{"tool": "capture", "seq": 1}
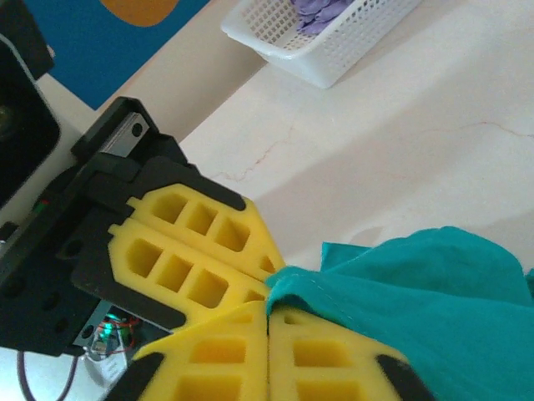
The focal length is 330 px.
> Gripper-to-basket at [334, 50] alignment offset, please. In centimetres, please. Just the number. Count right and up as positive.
(8.8, 5.5)
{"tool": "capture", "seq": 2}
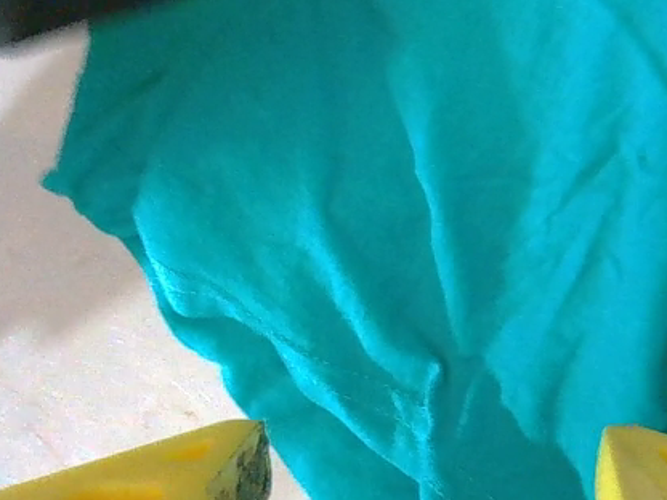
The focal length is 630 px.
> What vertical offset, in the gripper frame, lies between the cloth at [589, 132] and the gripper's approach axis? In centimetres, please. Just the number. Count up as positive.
2.7
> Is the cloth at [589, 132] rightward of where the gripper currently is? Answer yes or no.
Yes
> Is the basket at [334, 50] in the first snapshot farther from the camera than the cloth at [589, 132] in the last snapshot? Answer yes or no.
Yes
